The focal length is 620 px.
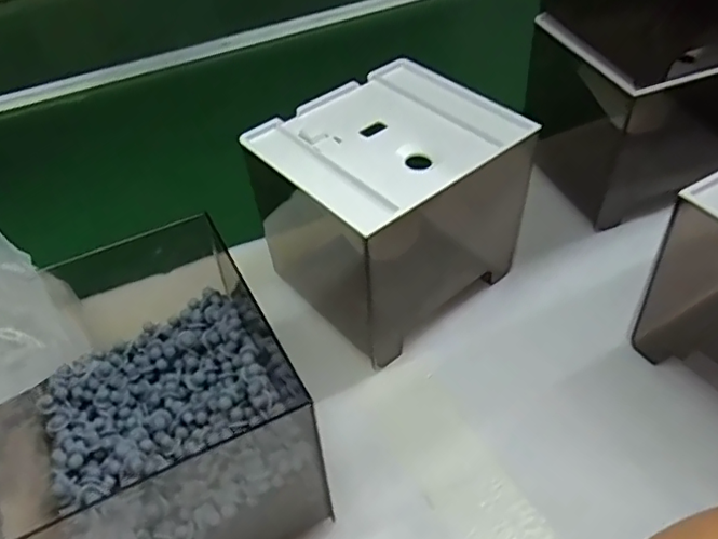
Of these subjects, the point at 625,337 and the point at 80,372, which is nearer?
the point at 80,372

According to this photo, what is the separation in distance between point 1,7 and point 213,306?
3.548 ft

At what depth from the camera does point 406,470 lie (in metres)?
0.395

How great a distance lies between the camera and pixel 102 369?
0.390 meters

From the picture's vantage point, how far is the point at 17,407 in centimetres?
37.5

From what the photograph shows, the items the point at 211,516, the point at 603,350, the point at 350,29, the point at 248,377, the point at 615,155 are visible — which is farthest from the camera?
the point at 350,29

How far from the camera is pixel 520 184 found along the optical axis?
17.74 inches

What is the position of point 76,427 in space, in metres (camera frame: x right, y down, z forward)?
(-0.169, 0.094, 0.369)

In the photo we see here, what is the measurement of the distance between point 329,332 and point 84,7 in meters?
1.028

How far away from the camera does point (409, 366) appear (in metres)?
0.453

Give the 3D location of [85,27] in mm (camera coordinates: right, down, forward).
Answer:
(-532, -471, 1203)

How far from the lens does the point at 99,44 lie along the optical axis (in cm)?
122.1

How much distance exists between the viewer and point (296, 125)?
1.426 feet

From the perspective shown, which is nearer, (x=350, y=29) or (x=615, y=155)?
(x=615, y=155)

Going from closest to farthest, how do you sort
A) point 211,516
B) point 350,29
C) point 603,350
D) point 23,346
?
point 23,346 < point 211,516 < point 603,350 < point 350,29

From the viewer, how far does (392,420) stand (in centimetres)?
42.0

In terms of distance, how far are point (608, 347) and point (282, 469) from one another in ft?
0.888

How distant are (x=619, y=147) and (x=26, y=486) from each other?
1.621ft

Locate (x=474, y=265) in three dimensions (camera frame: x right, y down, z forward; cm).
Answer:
(9.3, -0.4, 49.6)

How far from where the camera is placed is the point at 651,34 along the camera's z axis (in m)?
0.556

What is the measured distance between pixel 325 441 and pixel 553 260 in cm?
25.3

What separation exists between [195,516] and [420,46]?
51.5 cm

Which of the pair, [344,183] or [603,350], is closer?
[344,183]
